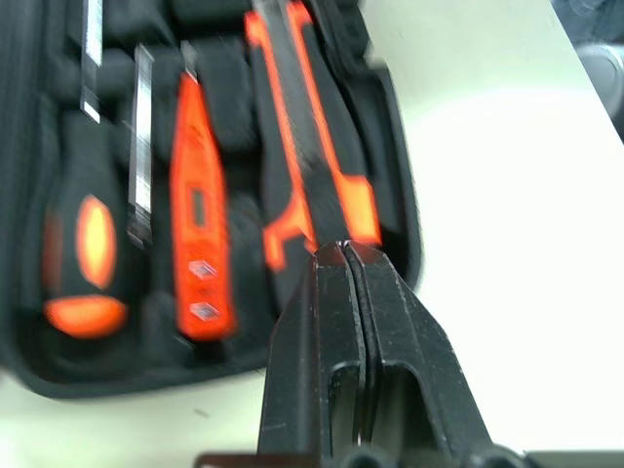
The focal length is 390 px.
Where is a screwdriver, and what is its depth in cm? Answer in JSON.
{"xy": [207, 317], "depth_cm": 12.4}
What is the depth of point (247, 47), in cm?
16.6
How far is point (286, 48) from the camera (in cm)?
16.2
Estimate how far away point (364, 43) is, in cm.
15.9
